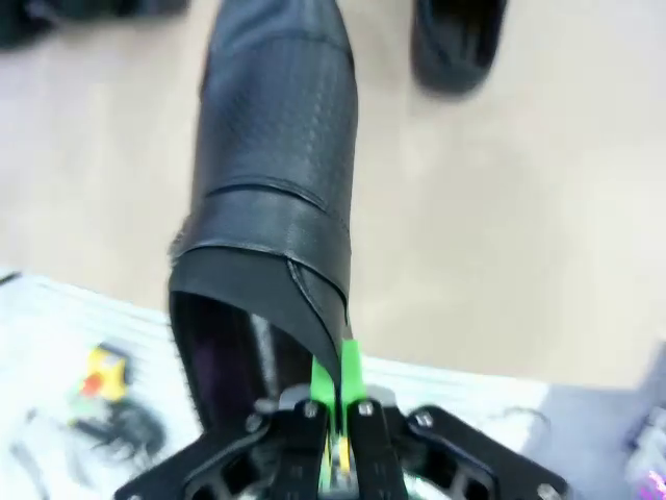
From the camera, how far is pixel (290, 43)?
0.125 m
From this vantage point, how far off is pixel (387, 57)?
0.314 m
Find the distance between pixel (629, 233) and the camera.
0.334 m
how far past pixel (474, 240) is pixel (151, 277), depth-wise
0.054 m
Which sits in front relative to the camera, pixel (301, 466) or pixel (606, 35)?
Pixel (301, 466)
